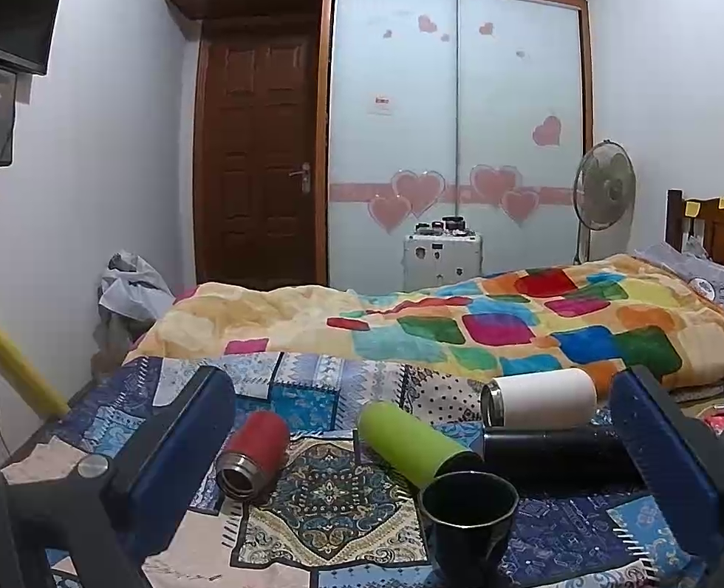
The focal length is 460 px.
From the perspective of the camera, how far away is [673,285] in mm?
1149

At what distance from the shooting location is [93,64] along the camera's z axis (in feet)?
5.127

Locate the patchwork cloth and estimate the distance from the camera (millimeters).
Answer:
(247, 585), 317 millimeters

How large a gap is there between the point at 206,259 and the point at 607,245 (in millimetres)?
2553

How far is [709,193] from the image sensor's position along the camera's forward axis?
4.504 feet

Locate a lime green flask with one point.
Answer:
(415, 441)

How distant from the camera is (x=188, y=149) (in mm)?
2843

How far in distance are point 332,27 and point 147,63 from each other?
1.079m

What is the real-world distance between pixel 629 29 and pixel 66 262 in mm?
2826

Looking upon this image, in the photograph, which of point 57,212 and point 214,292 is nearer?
point 214,292

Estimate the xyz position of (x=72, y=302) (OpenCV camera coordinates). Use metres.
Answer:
(-1.183, 0.070, 1.581)

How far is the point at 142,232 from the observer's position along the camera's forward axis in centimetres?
229.3

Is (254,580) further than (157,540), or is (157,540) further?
(254,580)

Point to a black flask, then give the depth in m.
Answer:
(552, 451), 0.418 m

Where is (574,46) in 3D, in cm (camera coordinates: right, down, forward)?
(122.5, -144.5, 217.0)

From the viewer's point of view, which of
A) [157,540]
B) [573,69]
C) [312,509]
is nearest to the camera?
[157,540]

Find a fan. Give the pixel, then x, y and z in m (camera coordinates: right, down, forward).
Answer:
(605,193), at (1.115, -0.450, 1.840)

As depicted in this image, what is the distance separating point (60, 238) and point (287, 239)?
1.671 metres

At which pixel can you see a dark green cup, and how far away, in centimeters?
(469, 517), 33.6 centimeters

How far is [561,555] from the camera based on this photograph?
0.320 m

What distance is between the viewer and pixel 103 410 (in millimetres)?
737

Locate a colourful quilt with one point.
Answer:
(497, 325)

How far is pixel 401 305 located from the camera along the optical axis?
1303 mm
